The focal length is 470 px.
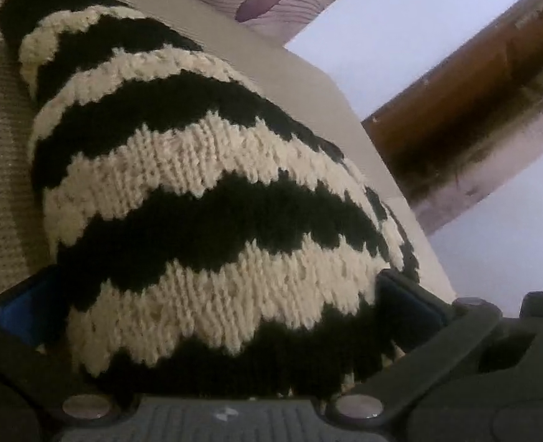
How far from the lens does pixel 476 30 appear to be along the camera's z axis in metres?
0.72

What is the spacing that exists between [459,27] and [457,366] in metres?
0.74

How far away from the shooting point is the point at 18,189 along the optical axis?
15.0 cm

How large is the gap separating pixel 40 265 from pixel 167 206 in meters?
0.07

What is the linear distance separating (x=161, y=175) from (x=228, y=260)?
0.085 feet

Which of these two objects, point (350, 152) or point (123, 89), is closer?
point (123, 89)

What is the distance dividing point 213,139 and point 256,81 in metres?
0.29

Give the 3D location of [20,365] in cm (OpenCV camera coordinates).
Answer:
(-4.1, 2.6, 6.9)

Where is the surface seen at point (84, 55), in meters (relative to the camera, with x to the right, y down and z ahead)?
(-0.055, -0.048, 0.126)

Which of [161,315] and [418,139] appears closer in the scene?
[161,315]

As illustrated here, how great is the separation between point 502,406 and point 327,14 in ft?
1.69

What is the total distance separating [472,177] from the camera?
3.917ft

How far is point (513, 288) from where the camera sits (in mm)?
1392

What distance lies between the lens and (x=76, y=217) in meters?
0.11

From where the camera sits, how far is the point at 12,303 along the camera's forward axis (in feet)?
0.32

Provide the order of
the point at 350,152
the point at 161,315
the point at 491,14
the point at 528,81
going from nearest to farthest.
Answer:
the point at 161,315 → the point at 350,152 → the point at 491,14 → the point at 528,81

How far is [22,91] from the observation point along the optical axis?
171mm

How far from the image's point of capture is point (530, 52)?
3.014ft

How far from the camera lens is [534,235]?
134.4 cm

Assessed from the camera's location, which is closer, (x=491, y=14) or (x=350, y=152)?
(x=350, y=152)

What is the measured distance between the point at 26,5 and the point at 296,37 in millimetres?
413

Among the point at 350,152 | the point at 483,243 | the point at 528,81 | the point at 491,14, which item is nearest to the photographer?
the point at 350,152

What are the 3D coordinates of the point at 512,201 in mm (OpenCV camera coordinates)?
(779, -43, 1381)
